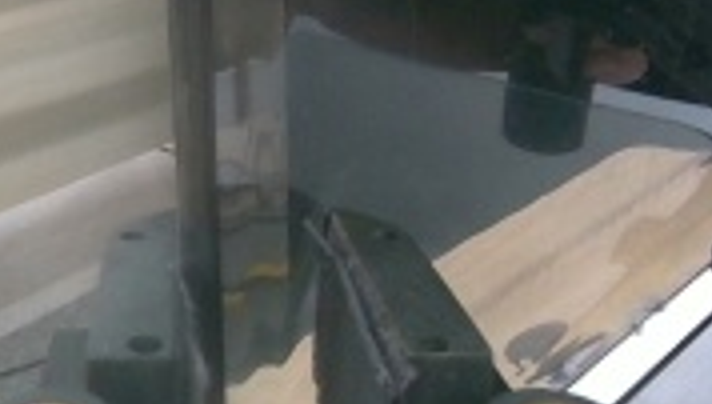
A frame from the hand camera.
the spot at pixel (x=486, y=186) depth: 15.1 centimeters.
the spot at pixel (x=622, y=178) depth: 18.7 centimeters.
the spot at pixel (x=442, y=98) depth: 13.4 centimeters.
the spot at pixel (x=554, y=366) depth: 17.9 centimeters.
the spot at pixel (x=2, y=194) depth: 138.4 centimeters.
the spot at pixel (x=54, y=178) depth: 146.2 centimeters.
